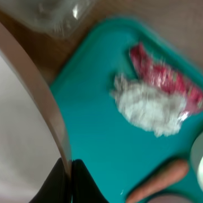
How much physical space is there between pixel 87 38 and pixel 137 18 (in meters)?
0.070

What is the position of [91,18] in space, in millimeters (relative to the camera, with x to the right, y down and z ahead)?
(-14, -113, 252)

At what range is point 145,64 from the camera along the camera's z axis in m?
0.250

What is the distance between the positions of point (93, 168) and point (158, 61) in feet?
0.674

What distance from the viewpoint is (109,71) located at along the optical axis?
272 millimetres

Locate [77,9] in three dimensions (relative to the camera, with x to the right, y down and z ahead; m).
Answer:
(-0.033, -0.124, 0.246)

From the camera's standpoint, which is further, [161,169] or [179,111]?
[161,169]

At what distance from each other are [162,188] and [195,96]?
0.159 meters

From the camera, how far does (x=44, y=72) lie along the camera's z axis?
0.274 metres

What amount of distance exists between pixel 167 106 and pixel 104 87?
0.090m

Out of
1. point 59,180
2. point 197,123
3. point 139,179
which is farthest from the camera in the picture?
point 139,179

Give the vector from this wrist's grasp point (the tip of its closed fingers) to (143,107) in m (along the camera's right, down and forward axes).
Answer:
(0.071, -0.026, 0.156)

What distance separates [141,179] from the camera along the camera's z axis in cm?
33.3

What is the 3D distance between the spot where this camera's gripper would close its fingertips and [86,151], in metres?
0.228

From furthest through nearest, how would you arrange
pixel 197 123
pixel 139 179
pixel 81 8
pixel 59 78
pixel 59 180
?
pixel 139 179 > pixel 197 123 > pixel 59 78 > pixel 81 8 > pixel 59 180

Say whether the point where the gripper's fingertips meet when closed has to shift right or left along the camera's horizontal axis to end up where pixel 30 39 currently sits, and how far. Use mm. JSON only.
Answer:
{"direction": "left", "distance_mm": 87}

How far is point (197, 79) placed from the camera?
0.919 feet

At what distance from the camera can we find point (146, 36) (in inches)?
10.18

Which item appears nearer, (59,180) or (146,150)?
(59,180)

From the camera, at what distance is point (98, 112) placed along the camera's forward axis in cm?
29.2

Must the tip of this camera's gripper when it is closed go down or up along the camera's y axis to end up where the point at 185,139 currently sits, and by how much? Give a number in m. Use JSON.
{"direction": "down", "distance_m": 0.024}

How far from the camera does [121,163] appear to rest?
32.3 centimetres

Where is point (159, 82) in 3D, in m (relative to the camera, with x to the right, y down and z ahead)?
(0.071, -0.024, 0.246)

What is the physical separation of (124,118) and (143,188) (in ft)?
0.408

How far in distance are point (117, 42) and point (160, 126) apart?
0.129 meters

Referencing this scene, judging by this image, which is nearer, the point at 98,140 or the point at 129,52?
the point at 129,52

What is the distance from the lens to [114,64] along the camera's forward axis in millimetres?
269
